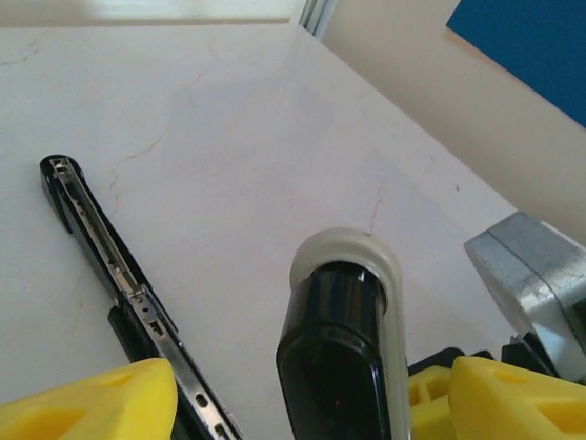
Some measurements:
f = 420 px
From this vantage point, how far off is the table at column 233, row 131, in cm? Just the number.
48.4
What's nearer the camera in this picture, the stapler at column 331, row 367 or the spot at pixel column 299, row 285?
stapler at column 331, row 367
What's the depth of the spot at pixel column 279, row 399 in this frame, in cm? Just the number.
29.4
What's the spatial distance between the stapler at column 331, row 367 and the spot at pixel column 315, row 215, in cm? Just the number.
34.0
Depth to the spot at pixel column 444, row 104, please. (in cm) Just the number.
68.4
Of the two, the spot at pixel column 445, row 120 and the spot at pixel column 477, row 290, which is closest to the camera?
spot at pixel column 477, row 290
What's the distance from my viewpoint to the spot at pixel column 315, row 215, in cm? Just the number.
43.7
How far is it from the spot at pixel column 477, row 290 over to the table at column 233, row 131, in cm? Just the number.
32.8
